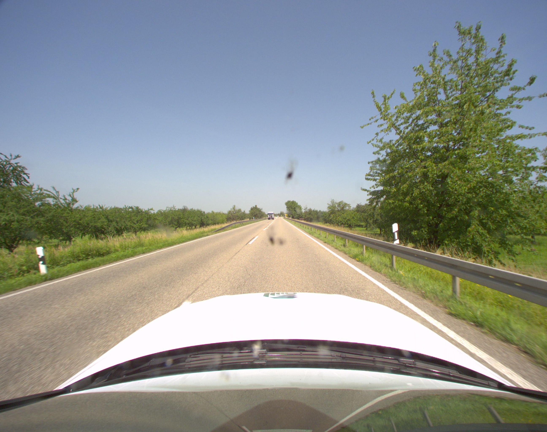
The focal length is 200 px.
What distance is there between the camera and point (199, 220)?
5906 cm

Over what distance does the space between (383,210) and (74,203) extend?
95.3 feet

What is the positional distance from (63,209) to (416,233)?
3069cm

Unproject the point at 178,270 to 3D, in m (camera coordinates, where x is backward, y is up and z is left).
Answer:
(-5.88, -1.58, 2.83)

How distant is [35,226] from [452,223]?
27011 millimetres

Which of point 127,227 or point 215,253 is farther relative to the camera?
point 127,227

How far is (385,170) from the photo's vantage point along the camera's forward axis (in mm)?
10321

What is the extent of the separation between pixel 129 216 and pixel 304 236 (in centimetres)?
2818

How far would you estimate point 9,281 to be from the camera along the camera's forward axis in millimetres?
4770

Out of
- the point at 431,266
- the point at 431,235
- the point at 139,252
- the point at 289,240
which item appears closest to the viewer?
the point at 431,266

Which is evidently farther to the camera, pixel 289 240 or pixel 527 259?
pixel 527 259

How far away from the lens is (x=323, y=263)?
6.31m

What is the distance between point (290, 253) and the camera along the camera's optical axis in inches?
321

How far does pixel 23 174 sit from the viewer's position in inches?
1000

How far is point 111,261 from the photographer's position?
7221 mm

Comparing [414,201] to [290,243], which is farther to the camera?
[290,243]

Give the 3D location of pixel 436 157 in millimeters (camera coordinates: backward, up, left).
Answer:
(-8393, 2337, -6515)

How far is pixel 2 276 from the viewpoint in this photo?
5.83 meters

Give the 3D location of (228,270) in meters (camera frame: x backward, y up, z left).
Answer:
(-5.73, -1.53, 1.38)

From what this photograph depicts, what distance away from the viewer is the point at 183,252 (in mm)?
8768

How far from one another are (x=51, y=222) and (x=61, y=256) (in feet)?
51.4

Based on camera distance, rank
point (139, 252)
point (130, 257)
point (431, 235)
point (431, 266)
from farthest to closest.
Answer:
1. point (431, 235)
2. point (139, 252)
3. point (130, 257)
4. point (431, 266)

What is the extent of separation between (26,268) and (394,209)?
45.5ft
